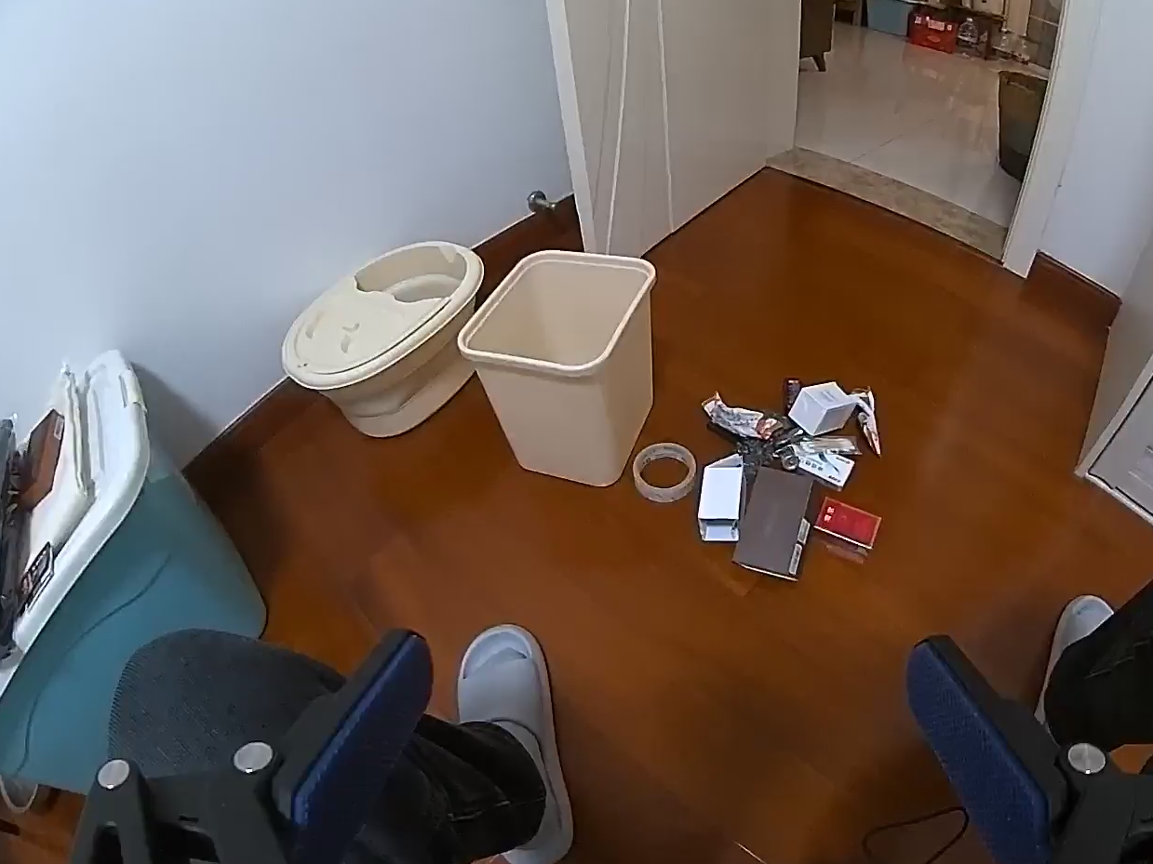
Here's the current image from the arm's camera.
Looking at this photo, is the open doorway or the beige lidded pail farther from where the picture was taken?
The open doorway.
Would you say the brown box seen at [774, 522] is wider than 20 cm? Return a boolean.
False
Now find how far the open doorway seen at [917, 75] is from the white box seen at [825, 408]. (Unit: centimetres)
~308.2 cm.
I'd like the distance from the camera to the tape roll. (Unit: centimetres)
~84.8 cm.
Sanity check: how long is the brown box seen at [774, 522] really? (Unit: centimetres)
~14.3 cm.
